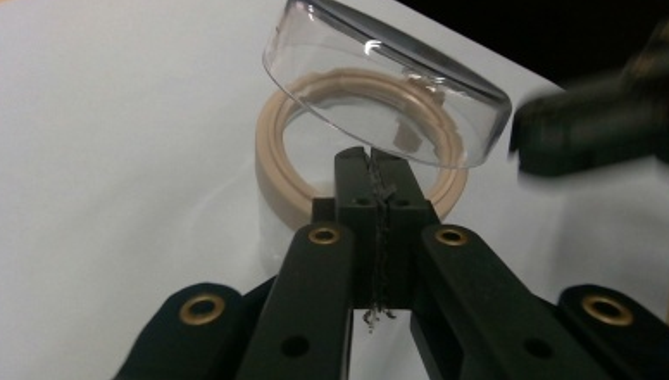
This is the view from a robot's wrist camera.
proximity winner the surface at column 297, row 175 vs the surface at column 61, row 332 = surface at column 297, row 175
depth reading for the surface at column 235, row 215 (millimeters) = 218
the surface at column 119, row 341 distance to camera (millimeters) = 174
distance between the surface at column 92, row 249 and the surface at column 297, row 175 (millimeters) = 139
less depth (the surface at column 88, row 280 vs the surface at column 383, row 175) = surface at column 383, row 175
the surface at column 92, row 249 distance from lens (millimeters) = 196
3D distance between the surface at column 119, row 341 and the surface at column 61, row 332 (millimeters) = 26
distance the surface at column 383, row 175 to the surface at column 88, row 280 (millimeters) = 167
